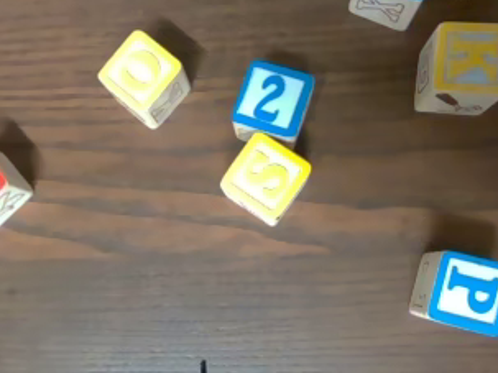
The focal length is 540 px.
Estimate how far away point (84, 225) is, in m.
0.28
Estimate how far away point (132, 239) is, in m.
0.27
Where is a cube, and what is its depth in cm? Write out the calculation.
Position in the image: (467, 283)
Opposite edges: (455, 325), (472, 257)
Size in pixels = √((472 − 455)² + (325 − 257)²) = 70 px
Physical size ≈ 2.9 cm
Depth = focal length × physical size / size in pixels = 540 × 2.9 / 70 = 22.4 cm
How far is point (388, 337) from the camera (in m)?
0.25
